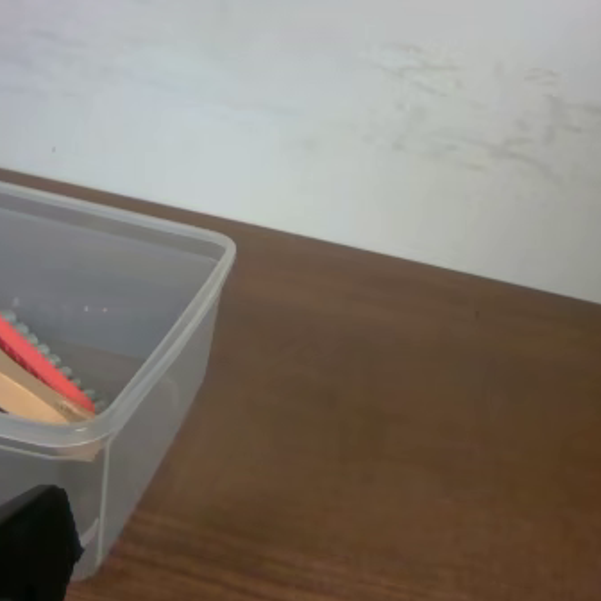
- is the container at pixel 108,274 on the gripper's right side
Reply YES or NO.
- NO
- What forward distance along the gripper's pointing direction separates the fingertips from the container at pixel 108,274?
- approx. 26.5 centimeters
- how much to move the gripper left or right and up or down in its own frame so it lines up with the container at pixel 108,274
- left 15.2 centimeters; down 6.4 centimeters
